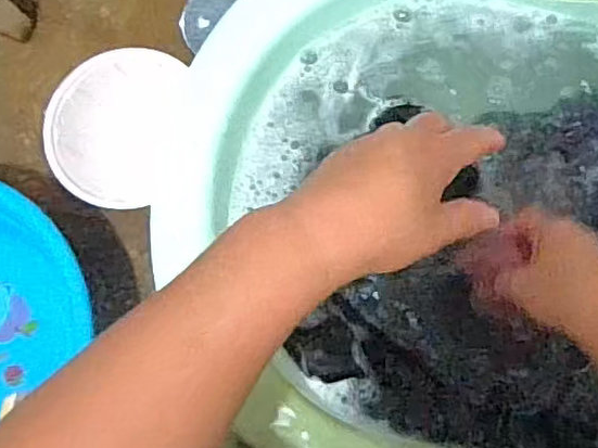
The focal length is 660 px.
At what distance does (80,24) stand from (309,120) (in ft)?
1.296

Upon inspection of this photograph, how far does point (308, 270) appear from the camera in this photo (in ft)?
0.973

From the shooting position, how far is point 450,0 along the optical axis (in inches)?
24.92

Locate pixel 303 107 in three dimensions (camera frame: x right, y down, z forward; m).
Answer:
(0.006, -0.112, 0.628)

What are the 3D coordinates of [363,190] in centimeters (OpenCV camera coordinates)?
(3.1, -1.6, 31.2)

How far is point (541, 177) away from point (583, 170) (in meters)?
0.040

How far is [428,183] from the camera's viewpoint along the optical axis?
1.058ft

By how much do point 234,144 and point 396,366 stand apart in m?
0.249

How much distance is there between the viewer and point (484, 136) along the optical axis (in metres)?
0.366

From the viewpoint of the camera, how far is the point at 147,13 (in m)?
0.851

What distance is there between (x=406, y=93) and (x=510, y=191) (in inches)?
5.33

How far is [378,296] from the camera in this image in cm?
59.8

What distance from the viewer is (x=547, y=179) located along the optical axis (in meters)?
0.602

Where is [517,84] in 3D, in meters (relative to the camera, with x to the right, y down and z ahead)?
(0.210, -0.135, 0.616)

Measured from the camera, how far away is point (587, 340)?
0.414 metres

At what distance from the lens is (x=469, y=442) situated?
57.0 centimetres
